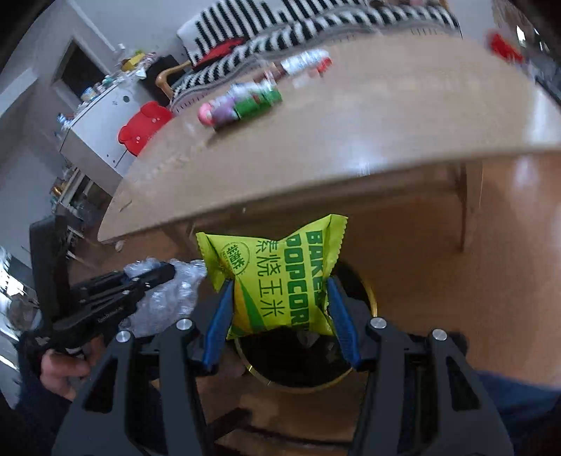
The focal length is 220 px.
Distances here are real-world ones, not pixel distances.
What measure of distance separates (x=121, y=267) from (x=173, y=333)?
1.557 meters

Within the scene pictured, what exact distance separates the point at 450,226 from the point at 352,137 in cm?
51.2

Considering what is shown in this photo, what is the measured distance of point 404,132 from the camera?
0.173m

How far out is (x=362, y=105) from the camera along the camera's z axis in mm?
220

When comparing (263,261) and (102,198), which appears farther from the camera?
(102,198)

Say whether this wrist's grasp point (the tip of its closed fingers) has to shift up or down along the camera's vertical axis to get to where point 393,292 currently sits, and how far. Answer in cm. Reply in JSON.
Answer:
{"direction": "down", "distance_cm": 12.4}

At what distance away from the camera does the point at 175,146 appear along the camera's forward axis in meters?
0.434

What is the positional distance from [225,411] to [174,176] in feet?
2.297

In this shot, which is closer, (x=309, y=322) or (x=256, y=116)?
(x=309, y=322)

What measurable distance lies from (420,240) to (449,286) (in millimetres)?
159

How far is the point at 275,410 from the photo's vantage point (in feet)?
1.482

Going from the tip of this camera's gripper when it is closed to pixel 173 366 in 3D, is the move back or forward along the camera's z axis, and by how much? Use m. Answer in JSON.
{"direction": "back", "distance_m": 0.077}

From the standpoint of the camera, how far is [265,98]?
0.965 feet

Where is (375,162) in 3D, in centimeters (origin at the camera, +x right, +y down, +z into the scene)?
(8.3, -6.0, 17.1)

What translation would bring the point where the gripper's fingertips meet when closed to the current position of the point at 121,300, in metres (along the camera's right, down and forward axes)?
(-0.130, 0.020, 0.003)

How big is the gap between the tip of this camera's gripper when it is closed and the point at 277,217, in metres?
0.366

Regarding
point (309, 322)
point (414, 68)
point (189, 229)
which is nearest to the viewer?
point (309, 322)

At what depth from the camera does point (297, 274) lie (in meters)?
0.114

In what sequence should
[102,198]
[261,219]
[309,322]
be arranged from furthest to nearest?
[102,198] > [261,219] > [309,322]

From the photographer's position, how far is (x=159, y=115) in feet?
3.169

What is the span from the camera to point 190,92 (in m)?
0.917

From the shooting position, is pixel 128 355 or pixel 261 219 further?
pixel 261 219

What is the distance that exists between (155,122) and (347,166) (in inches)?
48.91

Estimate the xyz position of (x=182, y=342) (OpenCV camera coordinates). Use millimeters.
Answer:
(-36, 41, 64)

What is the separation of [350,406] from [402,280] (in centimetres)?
36.0

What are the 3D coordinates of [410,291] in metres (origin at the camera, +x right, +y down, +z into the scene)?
(0.332, 0.157, 0.470)

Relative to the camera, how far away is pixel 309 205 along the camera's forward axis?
1.483 ft
